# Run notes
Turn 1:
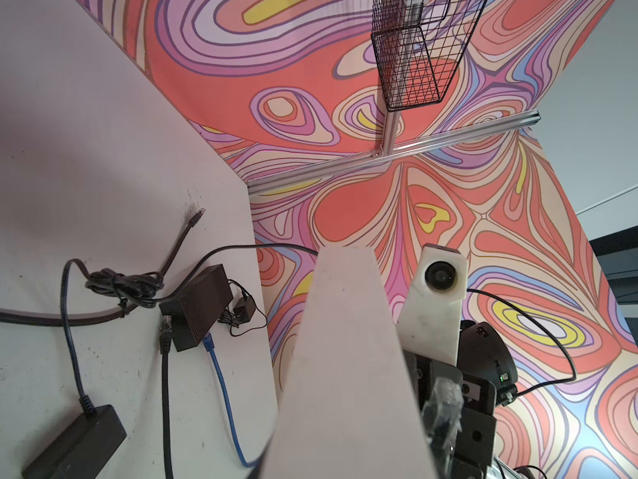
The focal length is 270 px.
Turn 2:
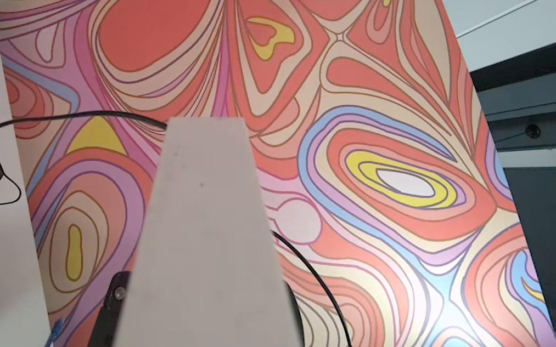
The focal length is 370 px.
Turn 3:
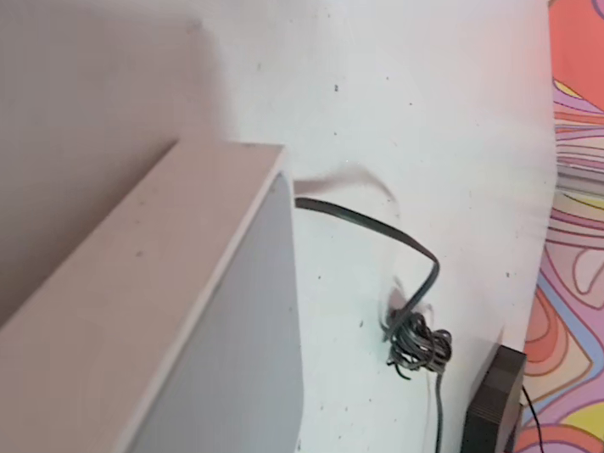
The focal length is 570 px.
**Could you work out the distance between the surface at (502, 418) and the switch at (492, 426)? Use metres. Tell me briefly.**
It comes to 0.014 m.

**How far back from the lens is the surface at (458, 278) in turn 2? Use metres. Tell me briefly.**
Approximately 0.874 m.

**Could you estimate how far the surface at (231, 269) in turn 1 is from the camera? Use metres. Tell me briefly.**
I'd say 0.595 m.

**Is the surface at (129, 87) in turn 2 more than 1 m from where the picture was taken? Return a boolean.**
false

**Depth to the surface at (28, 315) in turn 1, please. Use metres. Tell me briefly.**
Somewhere near 0.232 m.

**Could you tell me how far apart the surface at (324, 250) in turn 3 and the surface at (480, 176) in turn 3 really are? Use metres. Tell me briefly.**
~0.222 m

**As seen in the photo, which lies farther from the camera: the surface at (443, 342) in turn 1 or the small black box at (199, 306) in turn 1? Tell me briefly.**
It's the small black box at (199, 306) in turn 1.

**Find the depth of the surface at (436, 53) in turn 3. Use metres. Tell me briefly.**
The camera is 0.247 m from the surface at (436, 53) in turn 3.

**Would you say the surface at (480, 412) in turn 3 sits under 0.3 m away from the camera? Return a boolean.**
false

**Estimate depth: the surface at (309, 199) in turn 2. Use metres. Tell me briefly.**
Somewhere near 0.788 m.

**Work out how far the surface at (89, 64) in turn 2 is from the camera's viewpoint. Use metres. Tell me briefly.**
The camera is 0.668 m from the surface at (89, 64) in turn 2.

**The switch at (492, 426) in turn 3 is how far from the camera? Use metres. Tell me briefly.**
Estimated at 0.482 m.

